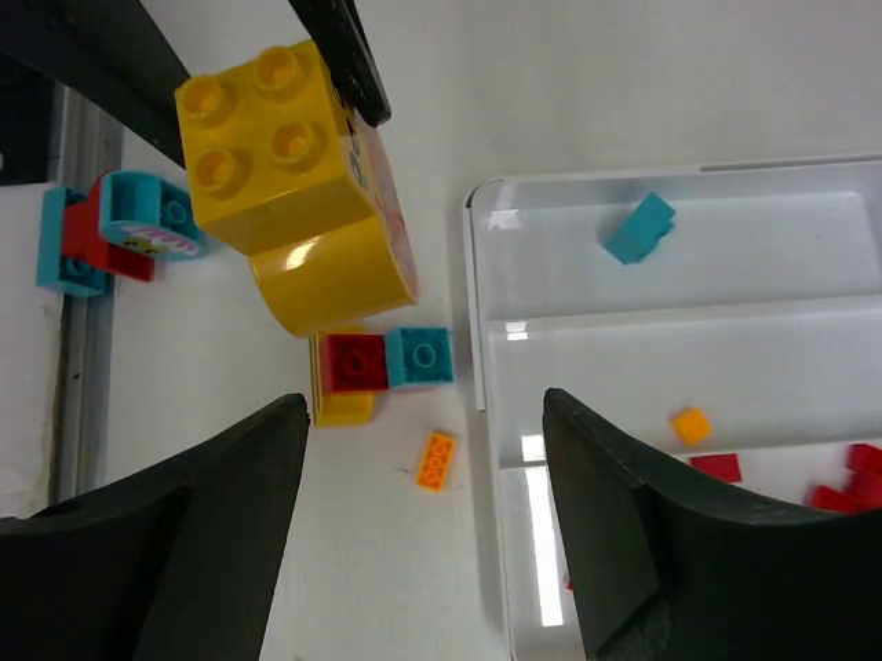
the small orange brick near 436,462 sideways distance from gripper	right: 0.1 centimeters
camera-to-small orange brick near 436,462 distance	31.9 centimeters
